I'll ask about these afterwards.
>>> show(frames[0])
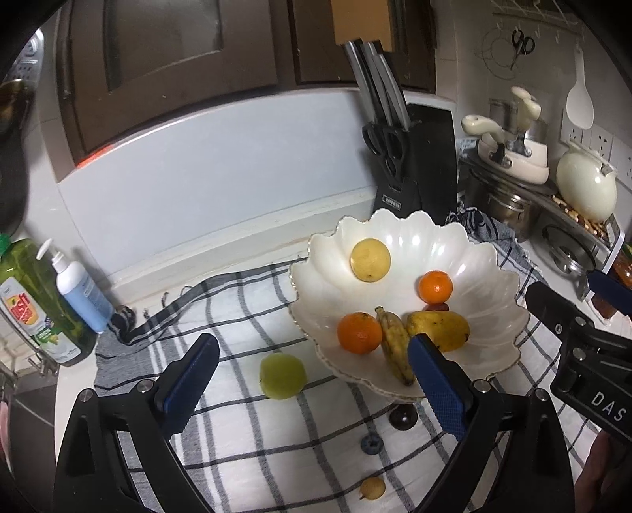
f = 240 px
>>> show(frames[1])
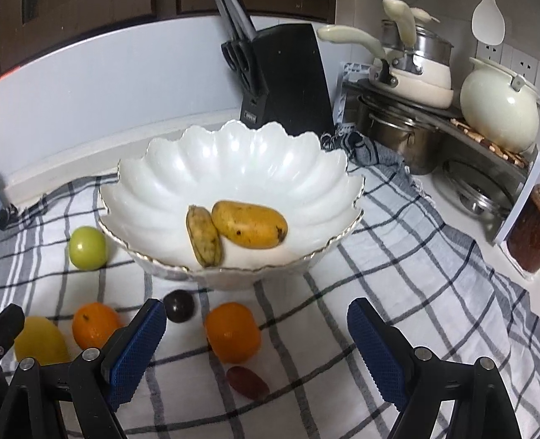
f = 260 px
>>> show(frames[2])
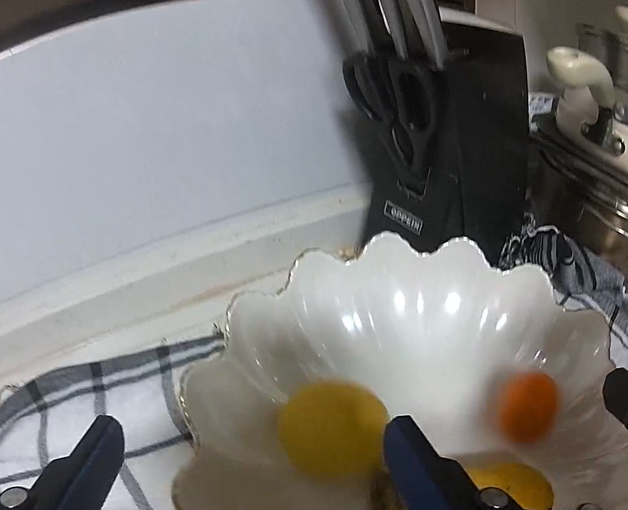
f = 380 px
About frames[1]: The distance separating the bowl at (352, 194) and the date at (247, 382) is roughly 8.0 inches.
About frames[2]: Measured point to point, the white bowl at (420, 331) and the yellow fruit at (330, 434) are 4.8 inches apart.
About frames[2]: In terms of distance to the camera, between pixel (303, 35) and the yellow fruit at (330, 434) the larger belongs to pixel (303, 35).
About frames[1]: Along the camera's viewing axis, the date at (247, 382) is 6.1 inches out.
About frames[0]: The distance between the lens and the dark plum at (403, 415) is 7.3 inches.
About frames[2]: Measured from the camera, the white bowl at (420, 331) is 10.8 inches away.
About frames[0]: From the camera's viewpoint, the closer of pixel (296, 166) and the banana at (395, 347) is the banana at (395, 347).
